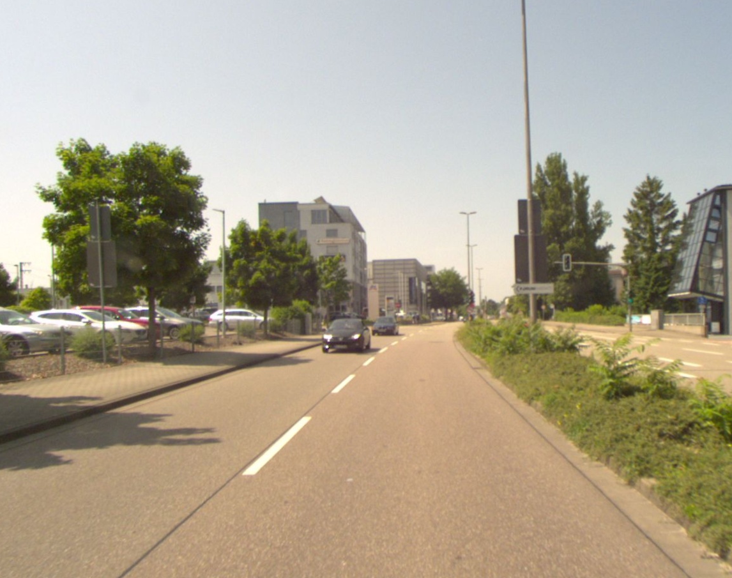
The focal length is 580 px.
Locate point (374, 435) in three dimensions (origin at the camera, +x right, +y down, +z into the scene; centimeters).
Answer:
(16, 203, 795)

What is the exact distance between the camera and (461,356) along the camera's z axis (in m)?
20.6

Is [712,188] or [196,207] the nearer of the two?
[196,207]

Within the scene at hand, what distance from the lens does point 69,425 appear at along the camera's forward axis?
9.13m

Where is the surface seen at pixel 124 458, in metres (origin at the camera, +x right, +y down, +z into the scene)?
(-2.88, 2.06, 7.27)

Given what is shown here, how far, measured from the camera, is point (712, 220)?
50.8m

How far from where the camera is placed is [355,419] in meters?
9.27

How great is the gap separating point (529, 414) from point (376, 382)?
550cm

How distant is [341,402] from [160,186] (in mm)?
11331

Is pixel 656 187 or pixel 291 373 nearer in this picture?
pixel 291 373

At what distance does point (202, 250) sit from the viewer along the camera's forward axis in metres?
20.3

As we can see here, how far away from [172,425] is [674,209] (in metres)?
68.9

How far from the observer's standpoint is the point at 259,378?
612 inches

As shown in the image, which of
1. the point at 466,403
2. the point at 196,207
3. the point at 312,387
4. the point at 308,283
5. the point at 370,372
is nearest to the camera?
the point at 466,403

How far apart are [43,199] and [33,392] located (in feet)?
29.5

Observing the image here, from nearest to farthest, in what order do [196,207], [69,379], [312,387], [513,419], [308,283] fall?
[513,419]
[312,387]
[69,379]
[196,207]
[308,283]

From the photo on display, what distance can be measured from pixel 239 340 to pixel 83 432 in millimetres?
19508

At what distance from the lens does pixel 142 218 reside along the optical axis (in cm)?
1916

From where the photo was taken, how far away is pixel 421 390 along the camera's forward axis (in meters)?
12.1

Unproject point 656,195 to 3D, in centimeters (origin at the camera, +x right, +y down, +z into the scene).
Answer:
(3468, -1107, 6644)

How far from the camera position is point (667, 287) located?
211ft

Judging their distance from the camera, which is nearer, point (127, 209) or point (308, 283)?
point (127, 209)

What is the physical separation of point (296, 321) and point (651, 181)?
167 feet
